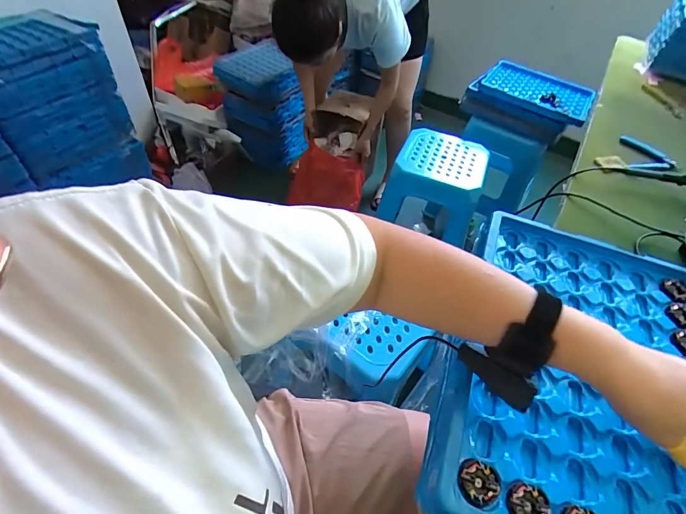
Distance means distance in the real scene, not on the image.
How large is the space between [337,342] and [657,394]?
0.56 metres

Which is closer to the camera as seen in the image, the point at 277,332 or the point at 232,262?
the point at 232,262

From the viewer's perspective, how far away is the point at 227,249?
0.703 feet

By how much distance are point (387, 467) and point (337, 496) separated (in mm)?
74

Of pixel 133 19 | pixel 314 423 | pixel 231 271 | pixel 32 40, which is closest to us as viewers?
pixel 231 271

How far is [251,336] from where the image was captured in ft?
0.82

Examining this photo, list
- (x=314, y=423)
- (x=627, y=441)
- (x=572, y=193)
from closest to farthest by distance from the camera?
(x=627, y=441) < (x=314, y=423) < (x=572, y=193)

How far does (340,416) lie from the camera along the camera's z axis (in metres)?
0.53

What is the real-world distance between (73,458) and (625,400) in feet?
1.17

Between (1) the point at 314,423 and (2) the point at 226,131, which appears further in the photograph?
(2) the point at 226,131

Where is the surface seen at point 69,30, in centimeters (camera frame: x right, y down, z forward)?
(-83.7, -69.3, 111.7)

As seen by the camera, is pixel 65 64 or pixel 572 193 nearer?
pixel 572 193

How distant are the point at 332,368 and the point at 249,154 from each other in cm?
142.4

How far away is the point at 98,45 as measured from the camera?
111.7 cm

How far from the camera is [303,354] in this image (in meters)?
0.83

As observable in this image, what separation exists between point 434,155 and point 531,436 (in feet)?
3.45

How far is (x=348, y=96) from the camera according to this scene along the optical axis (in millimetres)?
1629

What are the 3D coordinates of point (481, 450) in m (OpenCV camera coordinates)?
(0.122, 0.170, 0.322)

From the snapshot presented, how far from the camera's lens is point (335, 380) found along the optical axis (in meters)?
0.78

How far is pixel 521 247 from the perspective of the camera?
483 mm

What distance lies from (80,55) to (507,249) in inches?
53.38

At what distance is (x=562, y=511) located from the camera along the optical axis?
0.29 metres

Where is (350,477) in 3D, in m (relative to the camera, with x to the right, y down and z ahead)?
(0.009, 0.289, 0.478)
